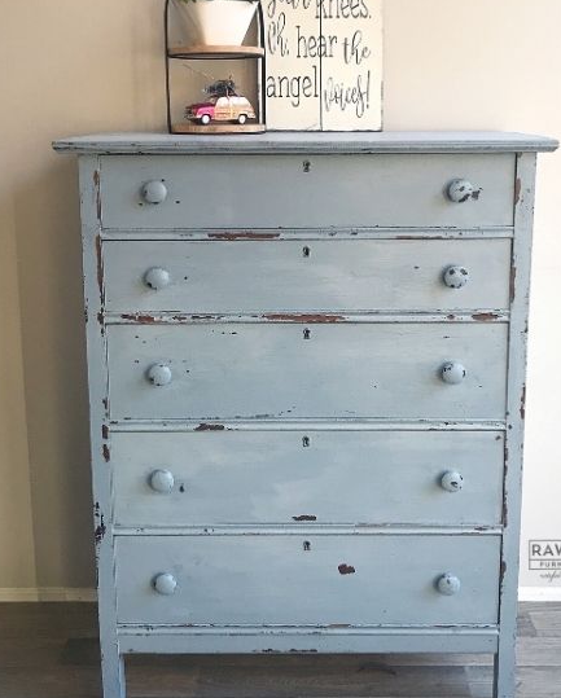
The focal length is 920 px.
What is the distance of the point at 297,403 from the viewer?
6.70ft

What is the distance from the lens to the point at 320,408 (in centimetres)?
204

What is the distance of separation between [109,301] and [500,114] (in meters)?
1.15

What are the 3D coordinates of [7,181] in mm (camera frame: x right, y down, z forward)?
(-738, -452, 2490)

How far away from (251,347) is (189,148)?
0.45 metres

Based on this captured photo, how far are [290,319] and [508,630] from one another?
2.90 feet

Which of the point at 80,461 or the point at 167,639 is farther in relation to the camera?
the point at 80,461

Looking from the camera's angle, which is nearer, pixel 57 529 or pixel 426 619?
pixel 426 619

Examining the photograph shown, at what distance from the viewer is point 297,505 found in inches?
82.4

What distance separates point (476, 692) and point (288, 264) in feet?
3.84

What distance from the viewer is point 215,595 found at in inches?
84.0

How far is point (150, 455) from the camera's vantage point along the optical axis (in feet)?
6.81

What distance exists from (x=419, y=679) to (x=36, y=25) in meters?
1.95

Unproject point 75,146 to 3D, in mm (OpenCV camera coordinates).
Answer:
(-423, -418, 1901)

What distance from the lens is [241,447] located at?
2.07 m

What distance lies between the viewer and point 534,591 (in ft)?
8.74

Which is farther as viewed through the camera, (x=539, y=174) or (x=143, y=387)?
(x=539, y=174)

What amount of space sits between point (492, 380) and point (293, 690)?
36.6 inches

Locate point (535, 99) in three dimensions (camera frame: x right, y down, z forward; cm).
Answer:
(67, -66, 238)

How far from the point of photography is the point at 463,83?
93.4 inches

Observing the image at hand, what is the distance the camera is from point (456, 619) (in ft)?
6.96
